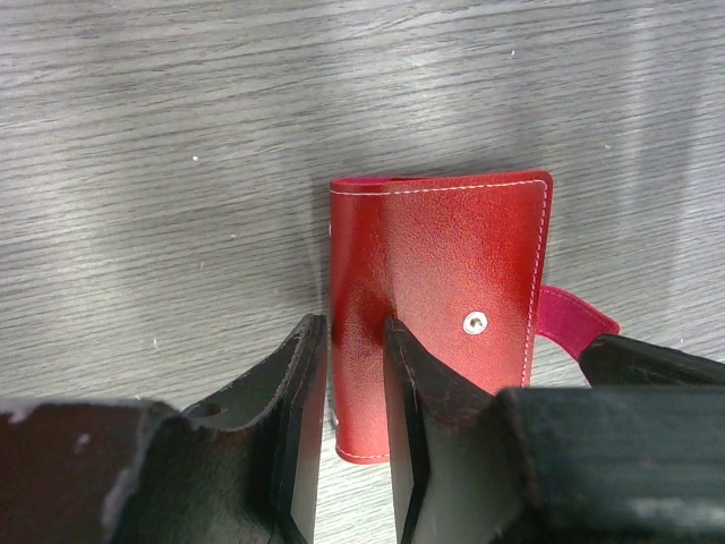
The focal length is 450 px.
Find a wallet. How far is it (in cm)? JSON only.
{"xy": [436, 254], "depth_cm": 14.3}
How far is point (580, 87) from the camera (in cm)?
15.4
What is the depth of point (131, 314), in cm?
14.2
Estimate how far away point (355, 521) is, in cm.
19.8
